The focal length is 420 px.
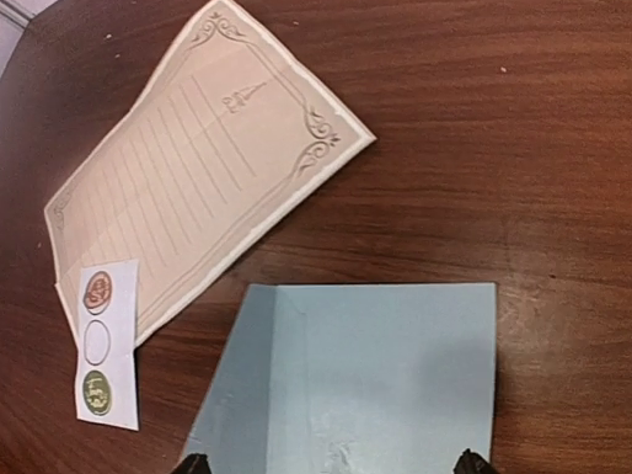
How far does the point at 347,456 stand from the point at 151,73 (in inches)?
12.92

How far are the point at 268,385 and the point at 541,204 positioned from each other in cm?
16.3

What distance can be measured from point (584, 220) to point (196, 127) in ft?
0.80

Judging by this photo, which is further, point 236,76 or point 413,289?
point 236,76

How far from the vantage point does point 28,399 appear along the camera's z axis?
0.29m

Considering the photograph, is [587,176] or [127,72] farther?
[127,72]

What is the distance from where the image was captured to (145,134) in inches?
11.81

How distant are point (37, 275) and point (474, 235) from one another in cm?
35.7

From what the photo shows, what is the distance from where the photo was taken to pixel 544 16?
201 millimetres

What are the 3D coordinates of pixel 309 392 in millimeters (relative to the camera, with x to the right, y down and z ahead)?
(-4, 76, 197)

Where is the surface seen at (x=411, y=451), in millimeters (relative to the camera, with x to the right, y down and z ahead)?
(43, 97, 170)

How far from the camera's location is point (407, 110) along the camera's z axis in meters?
0.22

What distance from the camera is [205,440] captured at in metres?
0.21

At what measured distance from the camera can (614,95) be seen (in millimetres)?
174

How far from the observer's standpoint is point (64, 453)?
0.841ft

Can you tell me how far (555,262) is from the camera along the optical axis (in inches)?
6.62

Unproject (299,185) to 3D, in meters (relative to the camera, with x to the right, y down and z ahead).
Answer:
(-0.009, -0.028, 0.225)

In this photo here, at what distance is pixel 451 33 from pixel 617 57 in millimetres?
100

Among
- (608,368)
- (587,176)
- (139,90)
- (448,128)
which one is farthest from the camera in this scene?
(139,90)

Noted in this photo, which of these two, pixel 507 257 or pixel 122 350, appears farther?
pixel 122 350

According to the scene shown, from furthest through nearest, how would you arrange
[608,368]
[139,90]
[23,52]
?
[23,52] > [139,90] > [608,368]

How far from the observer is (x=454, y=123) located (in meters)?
0.21

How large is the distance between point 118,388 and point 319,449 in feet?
0.48
